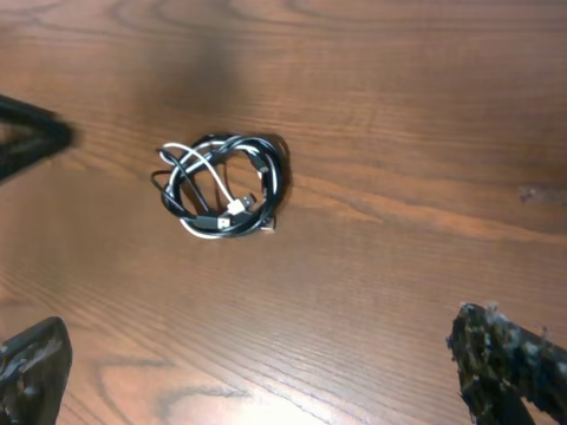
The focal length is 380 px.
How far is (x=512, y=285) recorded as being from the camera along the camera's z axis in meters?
0.305

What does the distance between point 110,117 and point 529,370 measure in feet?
1.715

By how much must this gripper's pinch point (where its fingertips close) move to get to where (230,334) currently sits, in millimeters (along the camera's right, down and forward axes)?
(-42, 83, 270)

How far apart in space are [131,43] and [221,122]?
0.210 meters

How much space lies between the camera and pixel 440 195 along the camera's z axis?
33.7cm

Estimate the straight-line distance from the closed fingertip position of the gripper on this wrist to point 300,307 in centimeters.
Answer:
26.2

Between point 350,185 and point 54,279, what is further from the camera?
point 54,279

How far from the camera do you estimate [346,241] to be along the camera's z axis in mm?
352

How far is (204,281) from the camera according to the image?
1.269 feet

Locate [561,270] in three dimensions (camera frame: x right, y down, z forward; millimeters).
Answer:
(203, 43, 297)

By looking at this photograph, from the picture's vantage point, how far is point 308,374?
13.13 inches

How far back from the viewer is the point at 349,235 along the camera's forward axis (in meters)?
0.353

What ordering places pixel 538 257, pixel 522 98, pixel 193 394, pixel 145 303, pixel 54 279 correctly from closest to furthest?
pixel 538 257
pixel 522 98
pixel 193 394
pixel 145 303
pixel 54 279

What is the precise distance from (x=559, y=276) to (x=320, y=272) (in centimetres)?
17.7

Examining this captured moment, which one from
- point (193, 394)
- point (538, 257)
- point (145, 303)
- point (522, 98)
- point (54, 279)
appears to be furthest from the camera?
point (54, 279)

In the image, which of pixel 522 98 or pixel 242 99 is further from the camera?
pixel 242 99

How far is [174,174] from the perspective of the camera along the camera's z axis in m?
0.397

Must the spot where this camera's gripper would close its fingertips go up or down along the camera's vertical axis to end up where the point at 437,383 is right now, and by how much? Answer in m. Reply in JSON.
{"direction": "down", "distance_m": 0.096}

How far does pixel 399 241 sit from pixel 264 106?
7.88 inches

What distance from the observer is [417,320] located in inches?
12.53

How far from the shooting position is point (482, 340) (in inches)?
3.39

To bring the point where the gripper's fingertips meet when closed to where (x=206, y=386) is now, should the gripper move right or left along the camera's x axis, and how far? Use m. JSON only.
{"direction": "left", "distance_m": 0.065}

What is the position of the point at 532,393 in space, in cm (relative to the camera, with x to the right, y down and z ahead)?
(4.5, 3.3, 7.3)

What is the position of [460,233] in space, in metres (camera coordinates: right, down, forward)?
(0.143, 0.017, 0.325)

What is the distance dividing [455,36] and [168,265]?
1.184ft

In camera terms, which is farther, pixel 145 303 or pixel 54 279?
pixel 54 279

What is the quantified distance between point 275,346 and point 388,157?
0.200m
